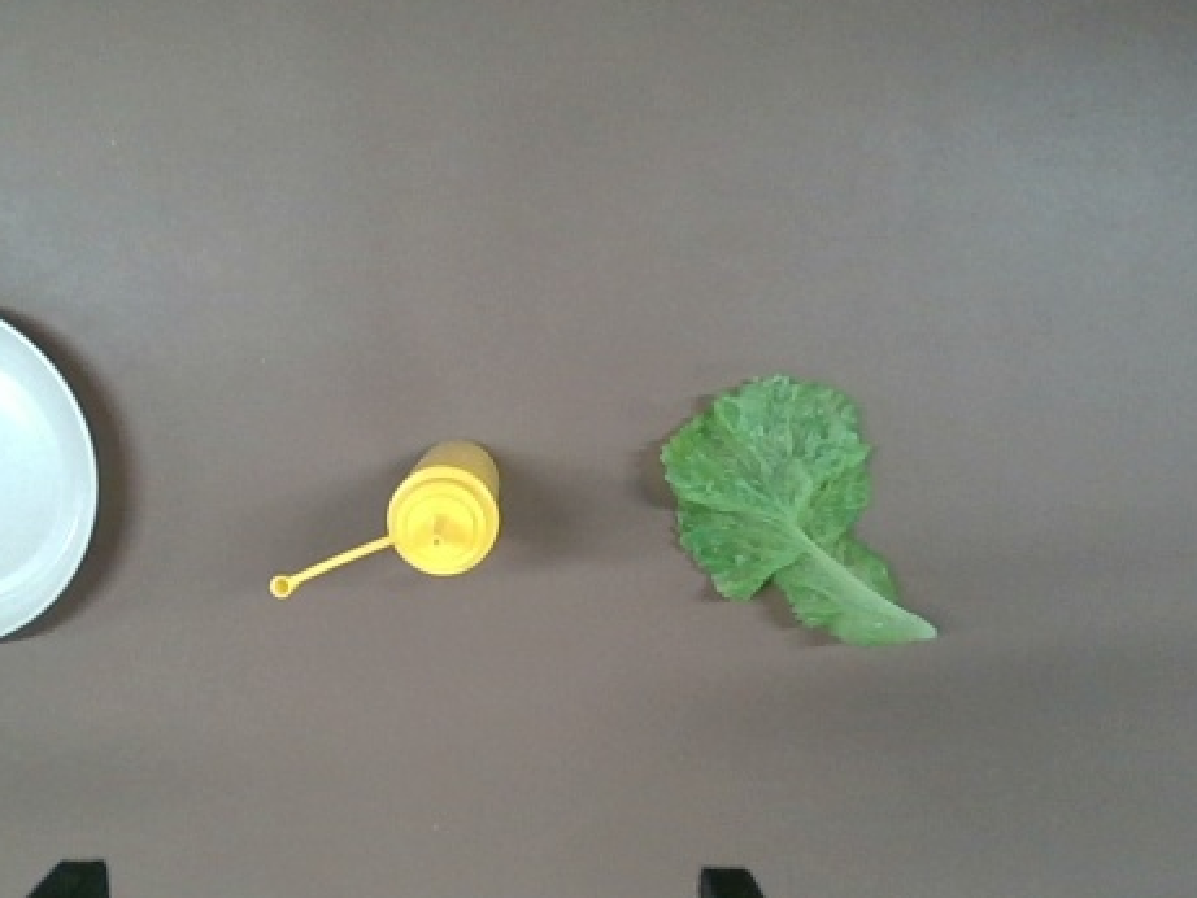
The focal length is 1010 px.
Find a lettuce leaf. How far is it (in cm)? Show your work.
Location: (769, 476)
Edges: (738, 388), (822, 628)
Size in pixels = sqrt((822 - 738)^2 + (628 - 388)^2) = 254 px
True size: about 14.0 cm
Depth = focal length * true size / size in pixels = 1010 * 14.0 / 254 = 55.7 cm
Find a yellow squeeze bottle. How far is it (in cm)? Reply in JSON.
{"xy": [440, 515], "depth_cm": 42.0}
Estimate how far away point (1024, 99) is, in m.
0.53
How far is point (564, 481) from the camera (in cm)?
56.9
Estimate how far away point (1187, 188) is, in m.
0.53
